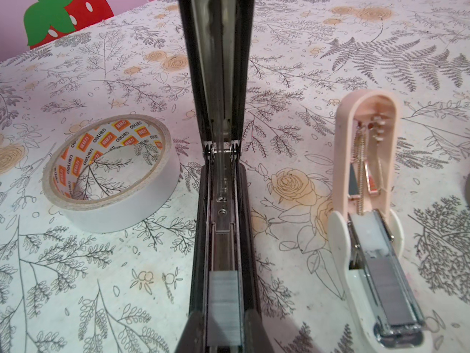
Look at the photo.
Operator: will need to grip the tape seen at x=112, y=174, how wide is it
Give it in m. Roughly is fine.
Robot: That'd be about 0.09 metres.
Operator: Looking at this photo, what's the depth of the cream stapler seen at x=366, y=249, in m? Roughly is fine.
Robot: The cream stapler seen at x=366, y=249 sits about 0.12 metres away.
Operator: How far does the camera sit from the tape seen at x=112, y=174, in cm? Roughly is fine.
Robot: The tape seen at x=112, y=174 sits about 20 centimetres away.
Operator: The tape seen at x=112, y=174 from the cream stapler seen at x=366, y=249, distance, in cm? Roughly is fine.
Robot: roughly 18 centimetres
